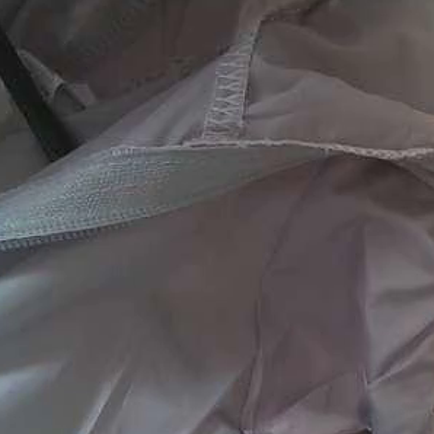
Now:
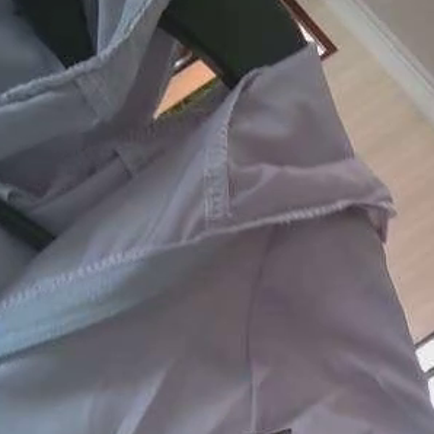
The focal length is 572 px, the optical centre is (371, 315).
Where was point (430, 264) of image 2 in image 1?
out of view
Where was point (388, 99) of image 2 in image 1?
out of view
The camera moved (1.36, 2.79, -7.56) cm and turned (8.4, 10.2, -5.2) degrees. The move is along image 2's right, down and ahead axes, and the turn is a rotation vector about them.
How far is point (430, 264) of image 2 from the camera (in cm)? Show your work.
In image 1: out of view, so can't triangulate
Depth by eye ≈ 392.8 cm
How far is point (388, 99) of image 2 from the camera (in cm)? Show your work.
In image 1: out of view, so can't triangulate
Depth by eye ≈ 439.5 cm
